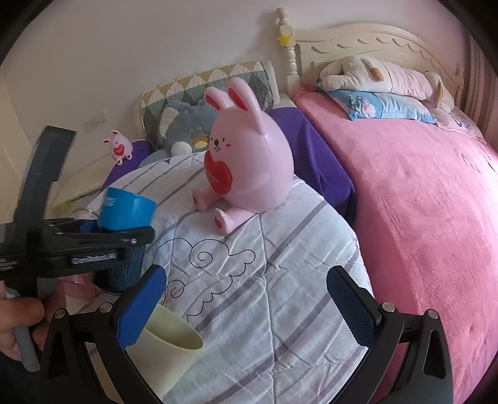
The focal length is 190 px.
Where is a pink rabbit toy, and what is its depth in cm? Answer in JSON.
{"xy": [248, 157], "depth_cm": 17.1}
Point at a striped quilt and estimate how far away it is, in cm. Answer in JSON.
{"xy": [251, 289], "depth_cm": 17.2}
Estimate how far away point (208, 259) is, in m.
0.201
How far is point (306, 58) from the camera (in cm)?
72.6
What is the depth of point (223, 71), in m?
0.738
